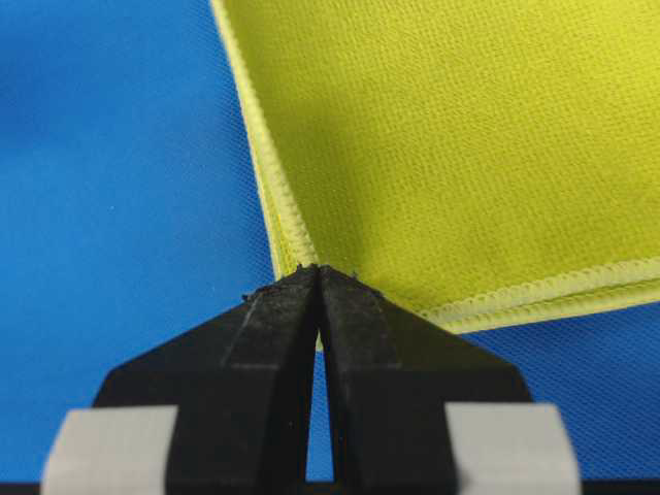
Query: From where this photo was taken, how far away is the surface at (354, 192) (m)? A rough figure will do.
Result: 0.18
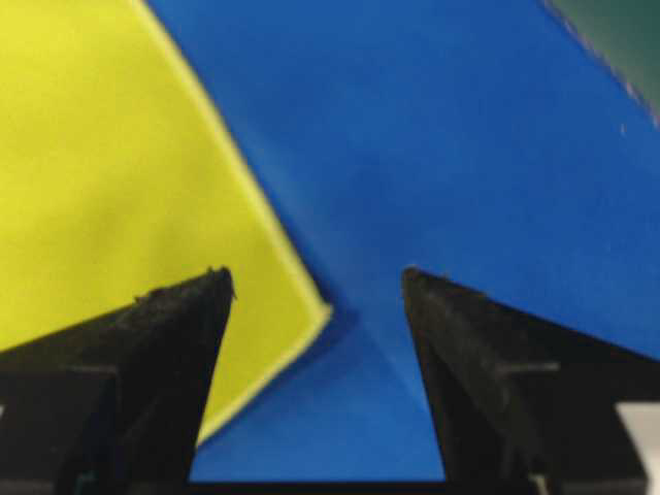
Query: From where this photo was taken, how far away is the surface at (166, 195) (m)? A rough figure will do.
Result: 0.29
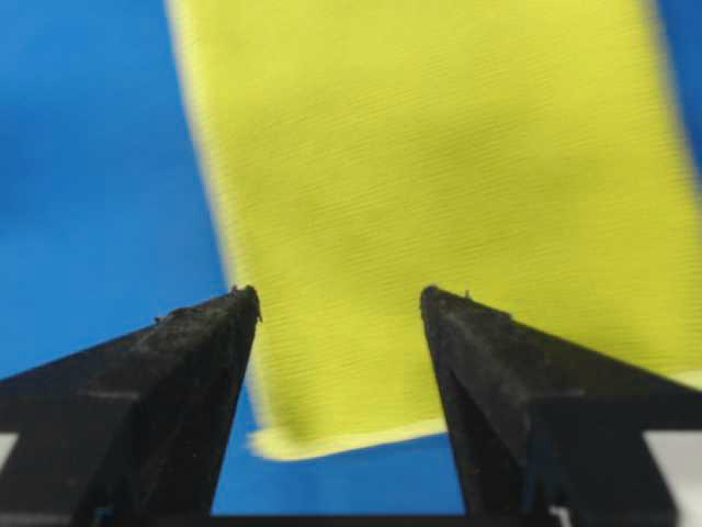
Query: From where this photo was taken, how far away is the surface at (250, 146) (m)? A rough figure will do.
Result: 0.24
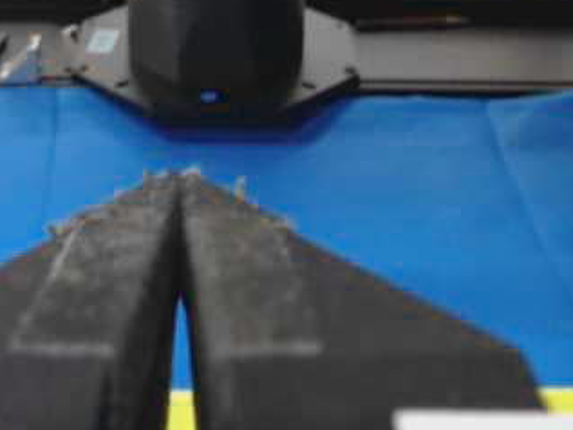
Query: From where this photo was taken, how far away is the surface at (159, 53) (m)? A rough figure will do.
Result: 0.79
